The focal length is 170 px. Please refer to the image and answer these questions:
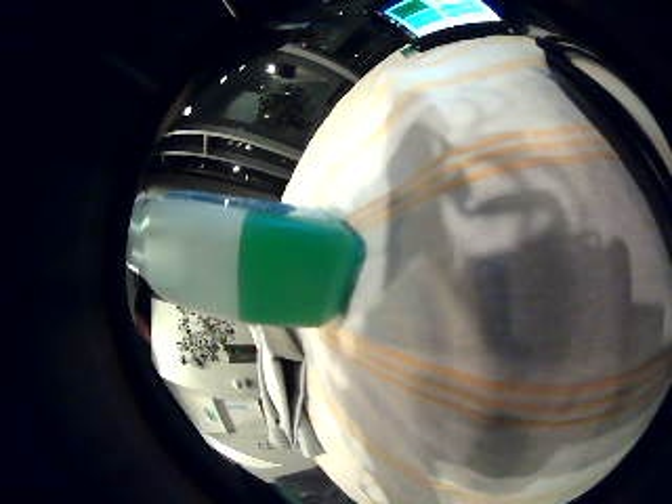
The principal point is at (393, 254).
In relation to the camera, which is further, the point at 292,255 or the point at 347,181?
the point at 347,181

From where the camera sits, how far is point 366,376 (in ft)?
0.249

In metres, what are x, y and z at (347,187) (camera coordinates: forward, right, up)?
(0.115, -0.033, 0.047)

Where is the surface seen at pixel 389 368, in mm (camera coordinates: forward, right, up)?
(67, -2, -52)

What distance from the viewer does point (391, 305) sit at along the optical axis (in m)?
0.072

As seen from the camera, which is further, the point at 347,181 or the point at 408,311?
the point at 347,181

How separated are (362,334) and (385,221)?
59 mm

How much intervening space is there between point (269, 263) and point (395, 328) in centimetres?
5.8

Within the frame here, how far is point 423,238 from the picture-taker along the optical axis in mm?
66

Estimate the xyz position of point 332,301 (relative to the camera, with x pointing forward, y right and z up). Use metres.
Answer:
(0.080, -0.030, -0.023)

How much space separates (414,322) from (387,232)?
1.64 inches

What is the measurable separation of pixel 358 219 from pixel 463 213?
0.204ft

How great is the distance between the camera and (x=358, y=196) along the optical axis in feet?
0.334

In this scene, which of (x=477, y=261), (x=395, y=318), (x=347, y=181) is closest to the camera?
(x=477, y=261)

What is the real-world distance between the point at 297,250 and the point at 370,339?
0.054 metres

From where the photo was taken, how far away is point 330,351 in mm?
103

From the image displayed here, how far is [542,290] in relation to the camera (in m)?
0.032

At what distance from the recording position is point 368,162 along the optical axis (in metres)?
0.101

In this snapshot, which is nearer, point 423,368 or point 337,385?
point 423,368

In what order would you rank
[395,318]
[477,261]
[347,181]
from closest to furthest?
[477,261], [395,318], [347,181]

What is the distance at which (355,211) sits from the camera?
0.330 feet

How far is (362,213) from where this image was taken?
0.314ft

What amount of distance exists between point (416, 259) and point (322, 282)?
0.043m
